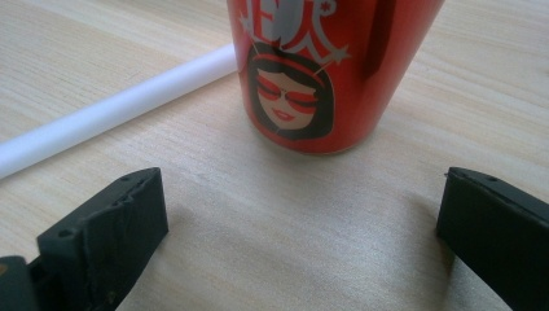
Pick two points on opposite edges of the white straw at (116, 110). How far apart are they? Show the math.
Actual size ≈ 1.2 cm
Edges: (110, 96), (122, 124)
Apparent size = √((122 - 110)² + (124 - 96)²) = 30 px
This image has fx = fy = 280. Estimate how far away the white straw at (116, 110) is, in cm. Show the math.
Distance = focal length × actual size / apparent size = 280 × 1.2 / 30 = 11.2 cm
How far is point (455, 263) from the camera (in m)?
0.09
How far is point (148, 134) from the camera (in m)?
0.12
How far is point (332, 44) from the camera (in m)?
0.06
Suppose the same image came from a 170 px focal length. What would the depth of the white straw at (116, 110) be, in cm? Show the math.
Distance = focal length × actual size / apparent size = 170 × 1.2 / 30 = 6.8 cm
